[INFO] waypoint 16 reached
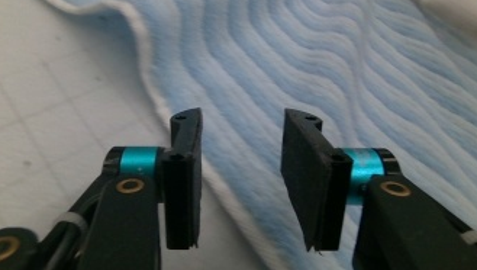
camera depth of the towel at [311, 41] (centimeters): 19.6
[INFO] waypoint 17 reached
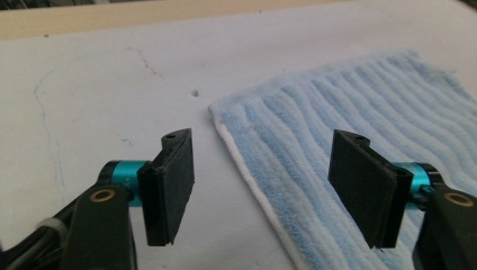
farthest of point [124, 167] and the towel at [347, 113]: towel at [347, 113]
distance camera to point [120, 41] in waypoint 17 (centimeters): 19.7
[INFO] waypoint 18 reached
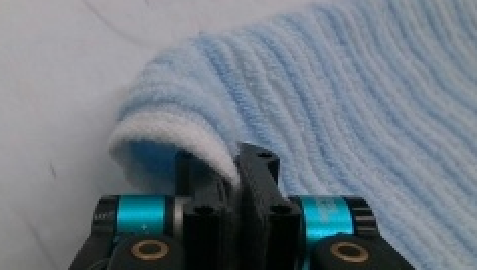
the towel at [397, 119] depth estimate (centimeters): 17.3
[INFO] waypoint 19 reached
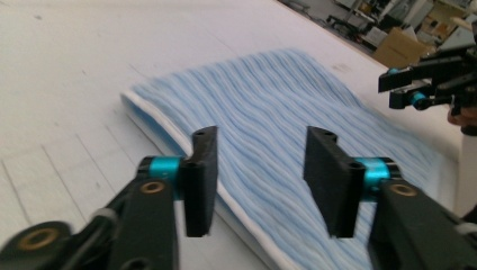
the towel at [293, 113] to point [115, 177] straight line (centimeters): 18.7
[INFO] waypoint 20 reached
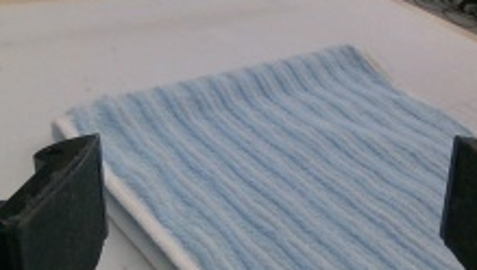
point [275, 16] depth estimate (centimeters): 48.1
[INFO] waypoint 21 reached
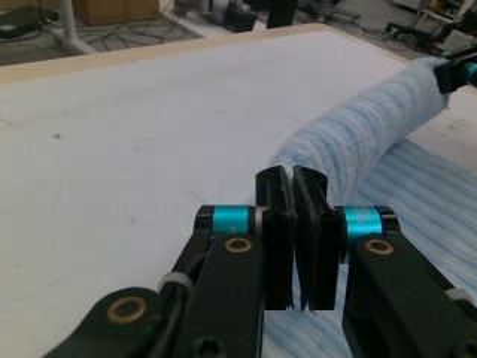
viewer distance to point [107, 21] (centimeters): 214.3
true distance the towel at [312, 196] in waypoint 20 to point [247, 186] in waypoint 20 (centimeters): 3.6
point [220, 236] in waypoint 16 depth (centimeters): 11.6
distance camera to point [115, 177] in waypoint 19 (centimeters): 15.4
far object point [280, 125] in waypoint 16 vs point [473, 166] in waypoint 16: point [473, 166] in waypoint 16
